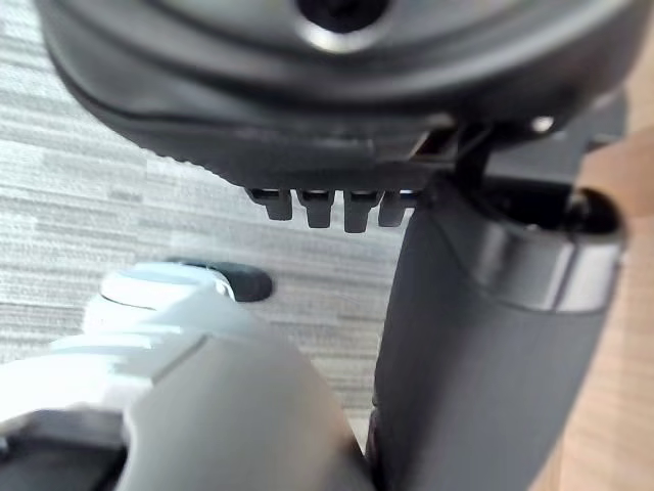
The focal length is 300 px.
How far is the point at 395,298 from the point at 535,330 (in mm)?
29

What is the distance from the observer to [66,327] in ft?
1.60

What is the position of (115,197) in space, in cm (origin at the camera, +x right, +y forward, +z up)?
(-37.2, 50.5, 10.4)

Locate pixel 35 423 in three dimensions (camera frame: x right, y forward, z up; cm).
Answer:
(-6.8, 6.6, -3.7)

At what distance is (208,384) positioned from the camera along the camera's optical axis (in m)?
0.07

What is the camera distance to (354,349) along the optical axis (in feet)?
2.08

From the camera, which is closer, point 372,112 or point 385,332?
point 372,112

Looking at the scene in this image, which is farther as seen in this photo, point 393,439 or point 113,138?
point 113,138

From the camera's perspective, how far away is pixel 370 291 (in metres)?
0.65

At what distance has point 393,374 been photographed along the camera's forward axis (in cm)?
6.4

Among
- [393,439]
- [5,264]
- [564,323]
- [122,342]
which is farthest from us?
[5,264]

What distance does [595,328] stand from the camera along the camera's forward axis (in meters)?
0.04

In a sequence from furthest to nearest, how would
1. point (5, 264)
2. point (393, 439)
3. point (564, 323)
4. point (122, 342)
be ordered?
point (5, 264) > point (122, 342) > point (393, 439) > point (564, 323)

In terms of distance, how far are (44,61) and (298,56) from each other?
2.307ft

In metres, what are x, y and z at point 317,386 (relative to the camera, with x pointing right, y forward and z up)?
(-0.007, 0.096, -0.039)

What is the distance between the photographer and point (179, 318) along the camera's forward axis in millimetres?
114

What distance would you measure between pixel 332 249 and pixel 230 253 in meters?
0.20

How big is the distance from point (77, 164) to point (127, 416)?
59.7 centimetres

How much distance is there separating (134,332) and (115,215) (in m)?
0.51

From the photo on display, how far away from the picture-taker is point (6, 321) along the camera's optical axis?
461 mm

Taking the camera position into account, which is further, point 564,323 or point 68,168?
point 68,168

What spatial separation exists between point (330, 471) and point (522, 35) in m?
0.08

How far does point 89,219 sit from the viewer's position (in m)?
0.49
